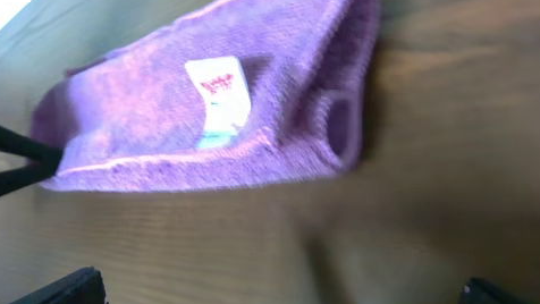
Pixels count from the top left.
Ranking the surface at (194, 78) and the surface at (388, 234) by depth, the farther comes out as the surface at (194, 78).
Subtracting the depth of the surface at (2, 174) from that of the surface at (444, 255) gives -15.8cm.
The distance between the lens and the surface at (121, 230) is 21.7cm.
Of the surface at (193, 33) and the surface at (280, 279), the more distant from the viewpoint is the surface at (193, 33).
